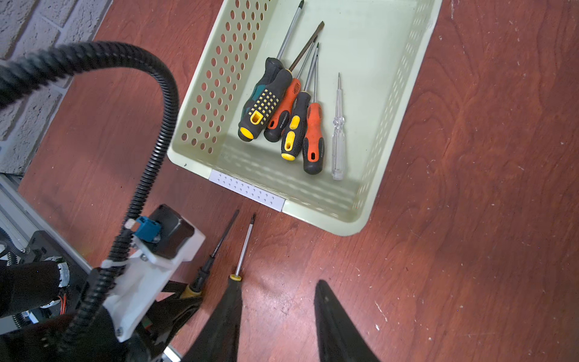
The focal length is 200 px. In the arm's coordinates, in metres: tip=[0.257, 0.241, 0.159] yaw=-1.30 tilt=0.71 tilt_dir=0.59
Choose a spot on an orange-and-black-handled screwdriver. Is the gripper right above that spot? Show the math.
Orange-and-black-handled screwdriver: pixel (312, 150)
Spot straight below the gripper: (317, 252)
Offset right in the image: about 0.000 m
Offset up in the image: about 0.108 m
Image right, in the arm's axes = (cos(yaw), sin(yaw)) = (cos(-1.30), sin(-1.30)) = (0.267, -0.964)
Image up, in the arm's axes = (-sin(yaw), cos(yaw)) = (0.964, 0.267)
Move = offset right * image right + offset up * image up = 0.000 * (0.267, -0.964) + 0.108 * (0.964, 0.267) = (0.104, 0.029) m
Goal = tip + move = (0.257, 0.241) + (0.104, 0.029) = (0.361, 0.270) m
Length of the move = sqrt(0.104^2 + 0.029^2) = 0.108 m
Lined up (within 0.02 m)? 0.108 >= 0.02, so no
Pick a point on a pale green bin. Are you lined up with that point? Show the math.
Pale green bin: pixel (374, 36)
Spot straight below the gripper: (317, 252)
Offset right in the image: about 0.080 m
Offset up in the image: about 0.252 m
Image right, in the arm's axes = (cos(yaw), sin(yaw)) = (cos(-1.30), sin(-1.30)) = (0.267, -0.964)
Image up, in the arm's axes = (-sin(yaw), cos(yaw)) = (0.964, 0.267)
Move = offset right * image right + offset up * image up = 0.080 * (0.267, -0.964) + 0.252 * (0.964, 0.267) = (0.264, -0.010) m
Goal = tip + move = (0.257, 0.241) + (0.264, -0.010) = (0.521, 0.231) m
Length of the move = sqrt(0.264^2 + (-0.010)^2) = 0.264 m
Lined up (within 0.02 m)? 0.264 >= 0.02, so no
